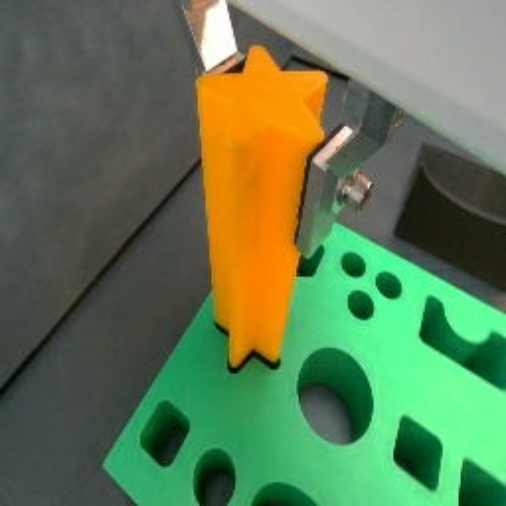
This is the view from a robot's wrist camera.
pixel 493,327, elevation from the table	4.7 cm.
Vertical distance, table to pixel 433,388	4.8 cm.
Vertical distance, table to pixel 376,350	4.8 cm.
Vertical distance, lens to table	25.7 cm.
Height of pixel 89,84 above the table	10.0 cm.
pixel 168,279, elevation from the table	0.0 cm.
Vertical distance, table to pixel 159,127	4.9 cm.
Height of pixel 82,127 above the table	8.2 cm.
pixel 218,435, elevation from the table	4.8 cm.
